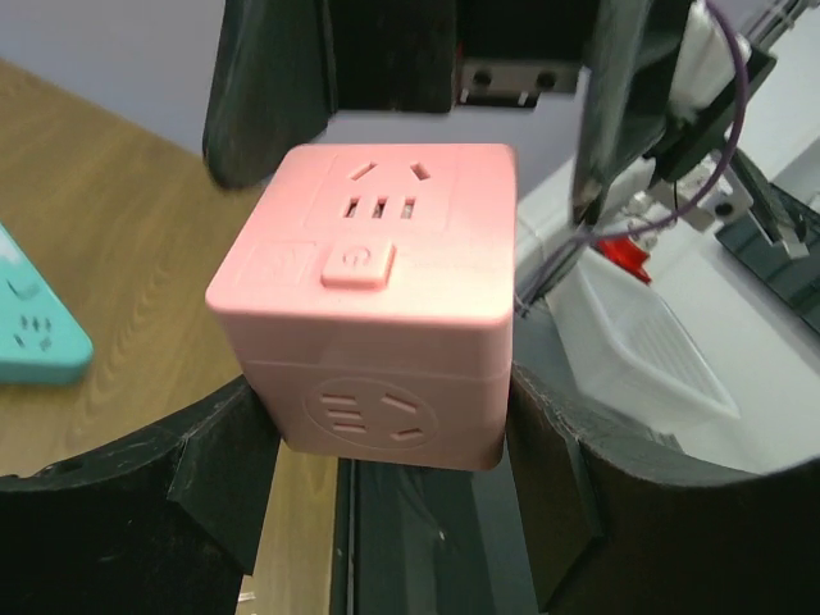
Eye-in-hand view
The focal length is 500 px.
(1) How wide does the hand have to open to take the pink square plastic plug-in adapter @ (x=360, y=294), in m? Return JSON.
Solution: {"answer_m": 0.056}
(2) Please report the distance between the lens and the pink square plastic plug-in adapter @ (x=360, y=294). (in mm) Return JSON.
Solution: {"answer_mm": 90}
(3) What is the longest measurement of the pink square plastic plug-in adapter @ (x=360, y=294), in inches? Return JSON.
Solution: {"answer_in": 3.1}
